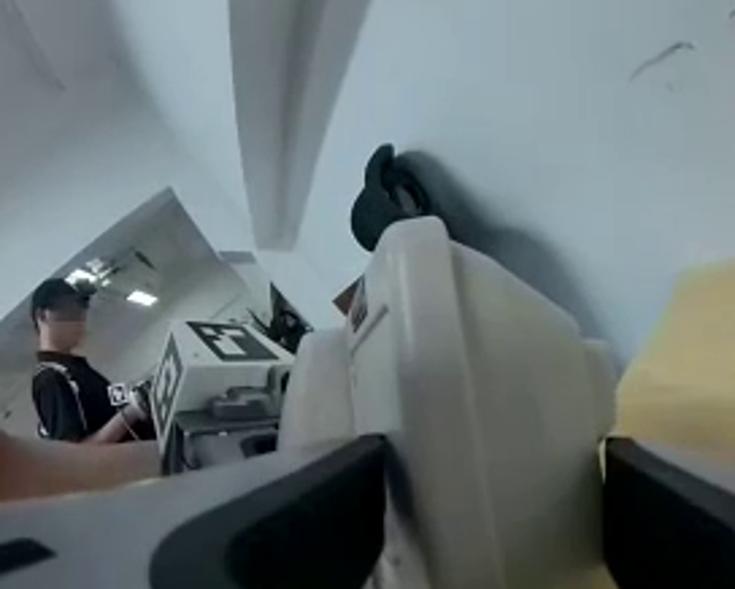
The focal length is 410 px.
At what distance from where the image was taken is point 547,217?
24.12 inches

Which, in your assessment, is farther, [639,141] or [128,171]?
[128,171]

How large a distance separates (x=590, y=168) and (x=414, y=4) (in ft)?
1.206

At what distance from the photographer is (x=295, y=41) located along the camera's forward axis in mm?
926

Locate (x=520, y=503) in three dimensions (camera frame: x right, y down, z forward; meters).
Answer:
(0.028, 0.043, 0.075)

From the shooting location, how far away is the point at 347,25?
71.5 cm

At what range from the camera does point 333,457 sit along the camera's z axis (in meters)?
0.085

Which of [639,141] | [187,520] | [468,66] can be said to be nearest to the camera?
[187,520]

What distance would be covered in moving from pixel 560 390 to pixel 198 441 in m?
0.205

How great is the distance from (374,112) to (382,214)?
9.71 inches

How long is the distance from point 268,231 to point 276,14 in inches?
72.77

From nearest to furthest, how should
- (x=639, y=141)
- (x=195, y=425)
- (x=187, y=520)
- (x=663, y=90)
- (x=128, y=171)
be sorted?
(x=187, y=520)
(x=195, y=425)
(x=663, y=90)
(x=639, y=141)
(x=128, y=171)

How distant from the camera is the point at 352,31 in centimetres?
71.2

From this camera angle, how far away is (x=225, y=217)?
3049 mm

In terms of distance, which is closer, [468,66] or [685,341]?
[685,341]

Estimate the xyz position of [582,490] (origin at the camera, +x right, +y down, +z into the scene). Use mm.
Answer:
(44, 45, 78)

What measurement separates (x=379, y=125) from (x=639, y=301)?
0.647m

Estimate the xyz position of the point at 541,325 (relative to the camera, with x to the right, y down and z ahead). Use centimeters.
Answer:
(3.8, 0.8, 8.6)

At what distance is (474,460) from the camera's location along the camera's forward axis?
0.245 ft

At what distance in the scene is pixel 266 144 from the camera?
55.86 inches

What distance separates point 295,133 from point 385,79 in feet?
2.232

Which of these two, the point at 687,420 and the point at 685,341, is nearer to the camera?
the point at 687,420

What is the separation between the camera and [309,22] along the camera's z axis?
822 millimetres
